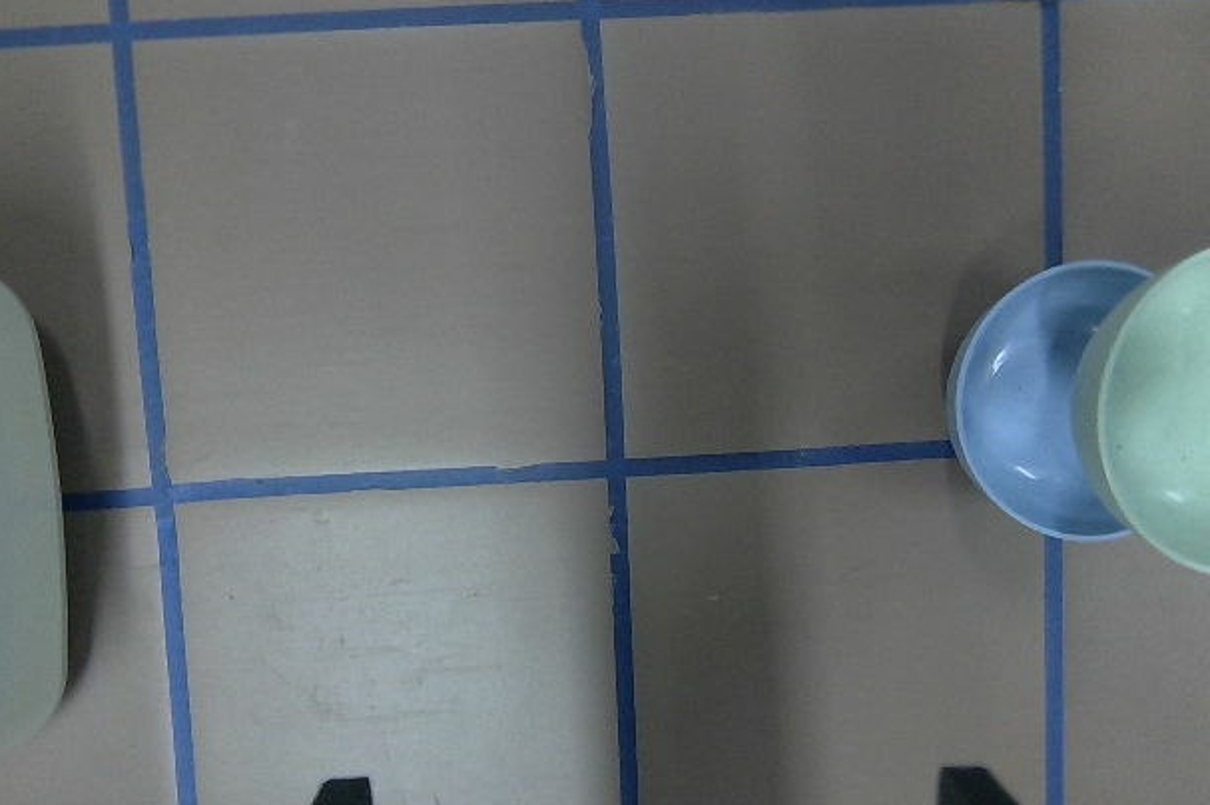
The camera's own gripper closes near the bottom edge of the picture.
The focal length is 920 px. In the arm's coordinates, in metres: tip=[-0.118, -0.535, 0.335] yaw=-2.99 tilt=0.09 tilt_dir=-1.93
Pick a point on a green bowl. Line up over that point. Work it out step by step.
Green bowl: pixel (1141, 399)
Where the gripper would land: (577, 549)
Error right in the picture ≈ 0.286 m
Error up in the picture ≈ 0.073 m
Picture right, in the arm's axes = (cos(yaw), sin(yaw)) = (cos(-2.99), sin(-2.99)) = (-0.989, -0.151)
Picture up, in the arm's axes = (-sin(yaw), cos(yaw)) = (0.151, -0.989)
Move = error right * picture right + error up * picture up = 0.286 * (-0.989, -0.151) + 0.073 * (0.151, -0.989) = (-0.272, -0.115) m
Goal = tip + move = (-0.118, -0.535) + (-0.272, -0.115) = (-0.390, -0.650) m
Distance to move = sqrt((-0.272)^2 + (-0.115)^2) = 0.295 m
Lined up before moving (within 0.02 m)? 0.295 >= 0.02, so no
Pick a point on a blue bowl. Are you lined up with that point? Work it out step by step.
Blue bowl: pixel (1017, 363)
Where the gripper would land: (577, 549)
Error right in the picture ≈ 0.236 m
Error up in the picture ≈ 0.093 m
Picture right, in the arm's axes = (cos(yaw), sin(yaw)) = (cos(-2.99), sin(-2.99)) = (-0.989, -0.151)
Picture up, in the arm's axes = (-sin(yaw), cos(yaw)) = (0.151, -0.989)
Move = error right * picture right + error up * picture up = 0.236 * (-0.989, -0.151) + 0.093 * (0.151, -0.989) = (-0.219, -0.128) m
Goal = tip + move = (-0.118, -0.535) + (-0.219, -0.128) = (-0.337, -0.663) m
Distance to move = sqrt((-0.219)^2 + (-0.128)^2) = 0.254 m
Lined up (within 0.02 m)? 0.254 >= 0.02, so no
